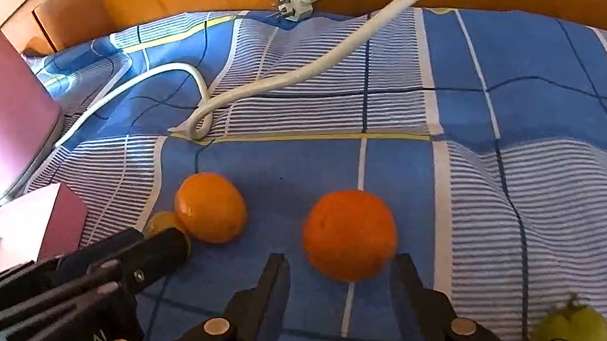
**For the small orange @ (350, 234) to have a smaller x coordinate than the green tomato @ (575, 322), which way must the x-axis increase across the image: right or left?**
right

**To tow the small orange @ (350, 234) farther from the green tomato @ (575, 322), which way should the robot drag it, left or right?**
left

